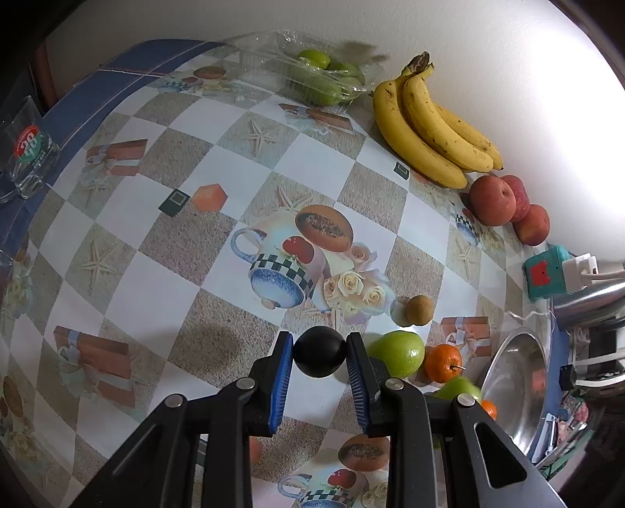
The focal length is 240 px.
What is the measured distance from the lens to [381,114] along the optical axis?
0.770 ft

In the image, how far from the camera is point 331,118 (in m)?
0.25

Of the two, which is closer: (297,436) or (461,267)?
(297,436)

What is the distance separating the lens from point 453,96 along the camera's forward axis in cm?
25.1

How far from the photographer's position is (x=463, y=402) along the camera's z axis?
6.4 centimetres

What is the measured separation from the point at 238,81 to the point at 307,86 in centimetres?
9.9

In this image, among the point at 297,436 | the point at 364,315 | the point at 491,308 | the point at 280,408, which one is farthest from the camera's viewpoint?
the point at 491,308

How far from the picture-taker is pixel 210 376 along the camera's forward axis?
0.15 meters

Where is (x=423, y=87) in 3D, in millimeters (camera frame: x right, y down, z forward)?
(131, -230, 206)

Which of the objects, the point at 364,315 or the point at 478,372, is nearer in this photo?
the point at 364,315

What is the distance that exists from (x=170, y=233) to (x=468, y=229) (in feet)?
1.10

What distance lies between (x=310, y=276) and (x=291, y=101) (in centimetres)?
22.9

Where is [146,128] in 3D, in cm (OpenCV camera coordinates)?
(-18.8, -16.2, 17.7)

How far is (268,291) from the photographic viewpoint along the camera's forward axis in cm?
17.9

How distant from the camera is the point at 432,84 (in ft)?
0.82

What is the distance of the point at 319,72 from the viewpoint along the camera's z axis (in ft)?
0.67

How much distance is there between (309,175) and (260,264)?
0.10 m

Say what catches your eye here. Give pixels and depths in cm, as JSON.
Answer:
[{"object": "dark plum", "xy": [318, 351], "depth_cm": 11.3}]
